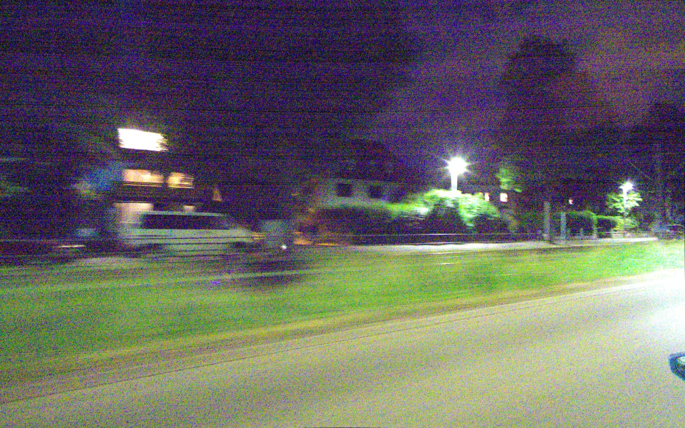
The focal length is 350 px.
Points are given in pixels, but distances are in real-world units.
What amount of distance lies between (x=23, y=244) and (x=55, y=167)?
698cm

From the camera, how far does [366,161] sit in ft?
124

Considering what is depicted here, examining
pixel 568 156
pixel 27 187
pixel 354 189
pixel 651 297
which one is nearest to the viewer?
pixel 651 297

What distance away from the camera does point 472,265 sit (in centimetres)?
717

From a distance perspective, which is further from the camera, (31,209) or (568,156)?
(568,156)

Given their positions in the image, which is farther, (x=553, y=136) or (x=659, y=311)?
(x=553, y=136)

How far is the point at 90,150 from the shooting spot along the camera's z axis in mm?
26254

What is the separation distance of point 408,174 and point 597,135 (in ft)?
64.2

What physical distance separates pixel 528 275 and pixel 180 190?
25.8 m

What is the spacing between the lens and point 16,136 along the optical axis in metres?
15.6

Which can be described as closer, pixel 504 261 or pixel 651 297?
pixel 651 297

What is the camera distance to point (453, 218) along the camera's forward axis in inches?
1135

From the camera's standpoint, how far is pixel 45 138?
16260mm

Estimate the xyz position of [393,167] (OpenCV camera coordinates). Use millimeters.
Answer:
(5496, -5314, 39911)

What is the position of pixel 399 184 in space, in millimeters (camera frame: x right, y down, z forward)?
(5458, -3085, 35430)

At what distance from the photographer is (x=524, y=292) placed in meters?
6.63

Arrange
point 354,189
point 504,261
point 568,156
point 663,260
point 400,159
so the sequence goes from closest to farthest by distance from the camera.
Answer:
point 504,261 → point 663,260 → point 568,156 → point 354,189 → point 400,159

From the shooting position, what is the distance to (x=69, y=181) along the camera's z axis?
1661 cm

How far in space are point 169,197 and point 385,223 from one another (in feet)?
53.9

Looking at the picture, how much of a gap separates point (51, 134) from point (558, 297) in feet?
67.6

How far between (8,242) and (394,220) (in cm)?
2057

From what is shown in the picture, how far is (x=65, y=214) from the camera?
17.6 m

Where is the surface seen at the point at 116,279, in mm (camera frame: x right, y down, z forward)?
(-5353, 1405, 8220)
